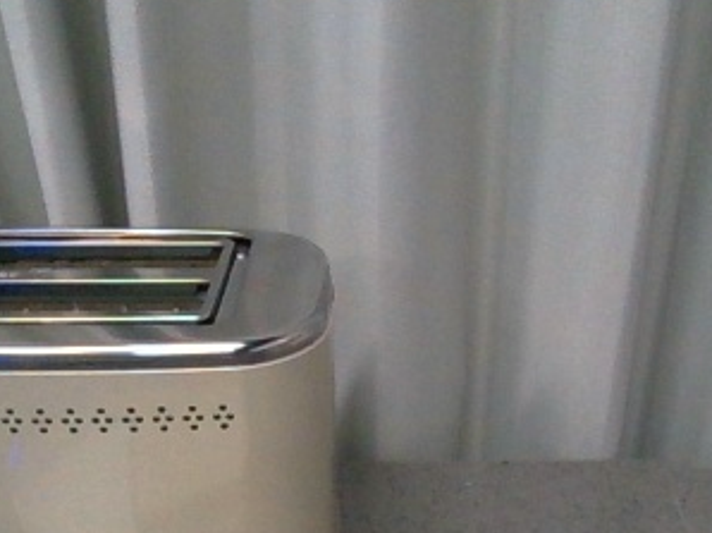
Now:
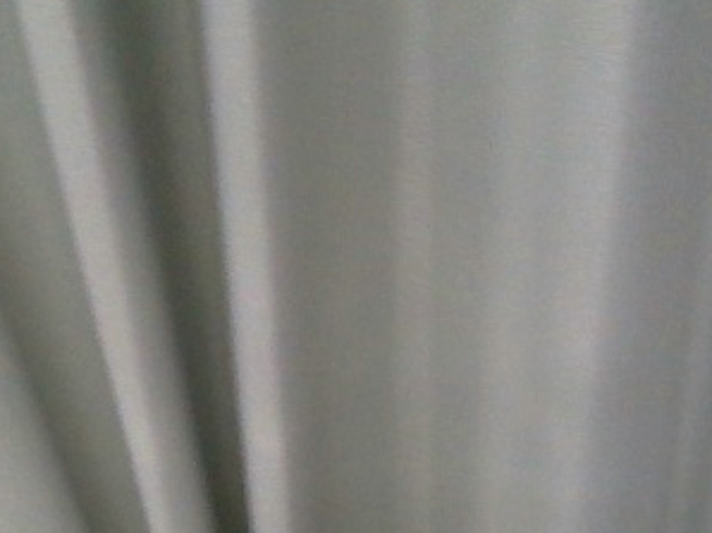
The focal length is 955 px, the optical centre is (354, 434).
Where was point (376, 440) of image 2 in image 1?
[226, 126]
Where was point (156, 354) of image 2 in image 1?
[44, 23]
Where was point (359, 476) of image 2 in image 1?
[213, 157]
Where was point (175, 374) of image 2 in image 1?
[60, 45]
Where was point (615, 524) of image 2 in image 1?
[413, 195]
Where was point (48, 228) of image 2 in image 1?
out of view
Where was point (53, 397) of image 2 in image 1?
out of view
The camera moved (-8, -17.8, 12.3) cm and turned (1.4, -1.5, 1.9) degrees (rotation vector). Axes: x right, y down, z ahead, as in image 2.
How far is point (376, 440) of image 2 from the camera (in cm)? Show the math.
Match in image 1: (226, 126)
Lens distortion: small
Without the rotation = (226, 126) rotated by (-1.4, 1.5, -1.9) degrees = (243, 156)
Disparity in y = 156 - 440 = -284 px
Pixels from centre = 156 - 434 = -278 px
Depth = (focal length · move down - pixels from centre · move ahead) / disparity = (955 · (-17.8) - (-278) · 12.3) / (-284) = (-16999 - (-3419.4)) / (-284) = -13579.6 / (-284) = 47.8 cm
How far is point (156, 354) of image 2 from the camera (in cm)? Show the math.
Match in image 1: (44, 23)
Lens distortion: small
Without the rotation = (44, 23) rotated by (-1.4, 1.5, -1.9) degrees = (62, 63)
Disparity in y = 63 - 354 = -291 px
Pixels from centre = 63 - 434 = -371 px
Depth = (focal length · move down - pixels from centre · move ahead) / disparity = (955 · (-17.8) - (-371) · 12.3) / (-291) = (-16999 - (-4563.3)) / (-291) = -12435.7 / (-291) = 42.7 cm
